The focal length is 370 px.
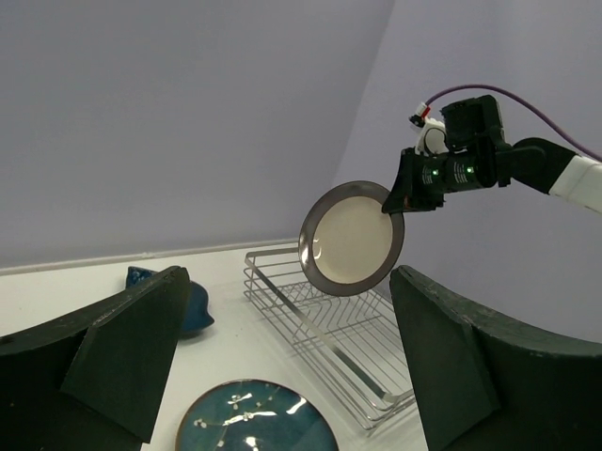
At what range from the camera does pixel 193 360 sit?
59.3cm

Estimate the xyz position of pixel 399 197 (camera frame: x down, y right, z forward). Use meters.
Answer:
(-0.055, 0.158, 0.608)

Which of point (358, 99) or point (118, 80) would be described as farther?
point (358, 99)

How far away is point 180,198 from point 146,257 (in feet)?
0.504

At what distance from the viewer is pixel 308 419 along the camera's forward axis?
529mm

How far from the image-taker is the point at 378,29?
969mm

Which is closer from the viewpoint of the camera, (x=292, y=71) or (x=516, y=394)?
(x=516, y=394)

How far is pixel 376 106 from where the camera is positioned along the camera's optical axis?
102.7 cm

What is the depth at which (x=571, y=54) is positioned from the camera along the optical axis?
0.695 metres

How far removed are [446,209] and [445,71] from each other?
0.330 metres

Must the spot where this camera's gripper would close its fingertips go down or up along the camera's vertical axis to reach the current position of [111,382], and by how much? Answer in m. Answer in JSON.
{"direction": "down", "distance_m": 0.022}

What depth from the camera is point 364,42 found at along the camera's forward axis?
0.960 metres

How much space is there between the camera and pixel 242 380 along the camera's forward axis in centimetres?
55.5

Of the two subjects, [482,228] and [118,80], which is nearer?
[118,80]

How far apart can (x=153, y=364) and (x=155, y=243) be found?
2.625ft

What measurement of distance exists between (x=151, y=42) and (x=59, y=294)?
0.473 m

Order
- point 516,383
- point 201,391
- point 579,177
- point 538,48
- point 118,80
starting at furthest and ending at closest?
point 538,48, point 118,80, point 201,391, point 579,177, point 516,383

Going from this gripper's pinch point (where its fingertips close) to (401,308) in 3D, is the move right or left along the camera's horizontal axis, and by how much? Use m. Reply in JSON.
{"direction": "right", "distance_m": 0.042}

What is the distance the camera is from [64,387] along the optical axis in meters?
0.074

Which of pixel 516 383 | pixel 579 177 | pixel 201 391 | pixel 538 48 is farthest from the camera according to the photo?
pixel 538 48

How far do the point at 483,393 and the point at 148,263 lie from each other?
82.9 centimetres

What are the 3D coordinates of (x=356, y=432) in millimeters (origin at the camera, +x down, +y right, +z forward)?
(310, 82, 561)

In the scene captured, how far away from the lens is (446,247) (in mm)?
914

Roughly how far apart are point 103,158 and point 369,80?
0.720m

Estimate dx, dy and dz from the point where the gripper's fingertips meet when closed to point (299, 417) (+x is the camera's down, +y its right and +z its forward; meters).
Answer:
(0.255, 0.000, 0.380)

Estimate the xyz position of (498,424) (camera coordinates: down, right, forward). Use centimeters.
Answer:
(3.7, 3.8, 7.0)

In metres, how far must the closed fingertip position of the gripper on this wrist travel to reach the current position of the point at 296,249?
0.882
